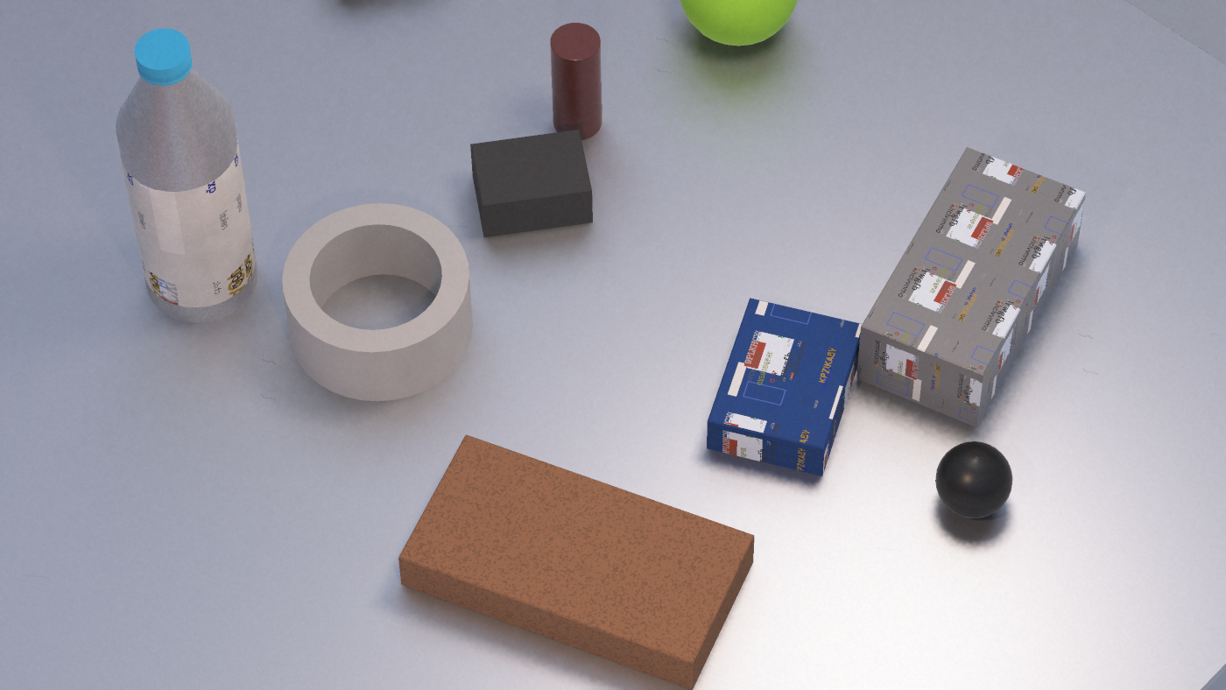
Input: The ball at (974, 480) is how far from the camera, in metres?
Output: 1.93 metres.
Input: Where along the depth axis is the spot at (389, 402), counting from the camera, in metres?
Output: 2.02 metres.
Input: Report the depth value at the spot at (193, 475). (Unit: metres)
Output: 1.99 metres.
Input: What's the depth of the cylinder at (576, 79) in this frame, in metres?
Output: 2.08 metres.
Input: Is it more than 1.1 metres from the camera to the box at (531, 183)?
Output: Yes.
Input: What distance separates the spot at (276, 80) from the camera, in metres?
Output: 2.16 metres.
